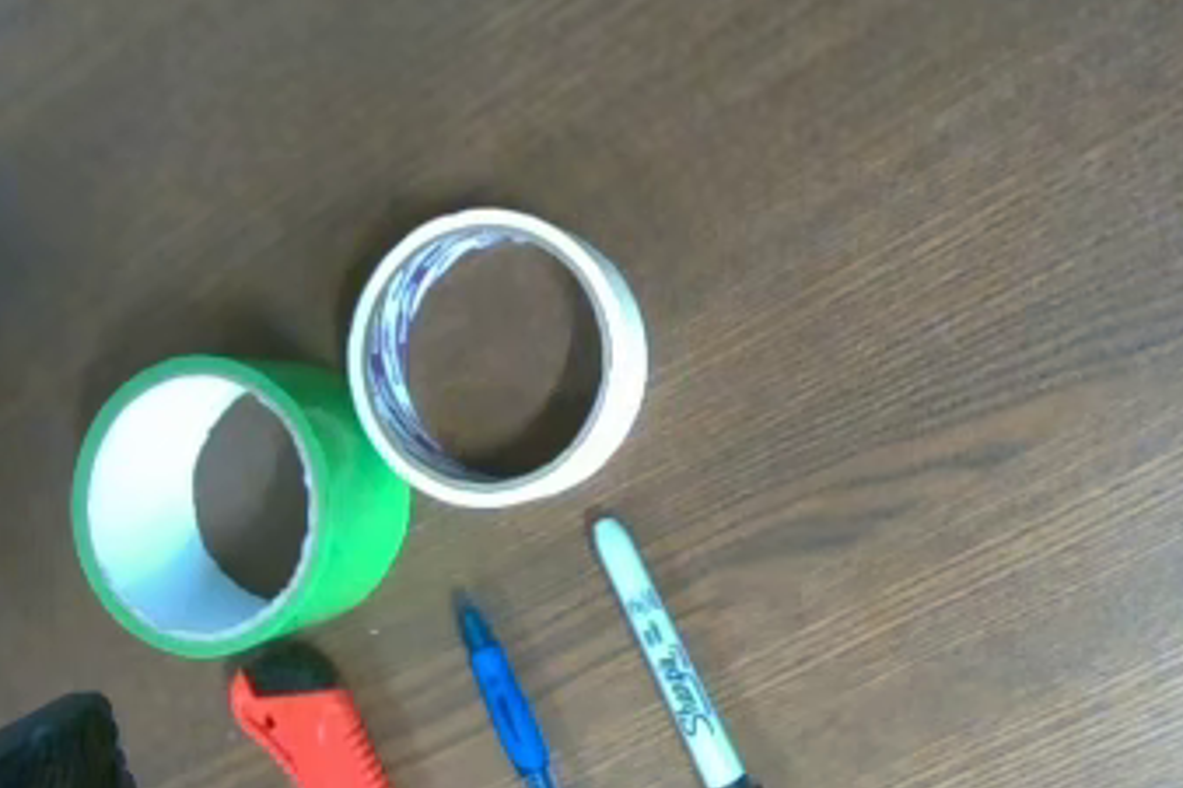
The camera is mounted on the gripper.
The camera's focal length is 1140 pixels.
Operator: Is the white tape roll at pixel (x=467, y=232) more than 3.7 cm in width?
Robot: yes
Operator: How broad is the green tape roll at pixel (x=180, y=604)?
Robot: approx. 9.2 cm
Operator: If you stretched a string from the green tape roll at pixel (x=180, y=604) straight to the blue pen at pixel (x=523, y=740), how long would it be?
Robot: approx. 11.6 cm
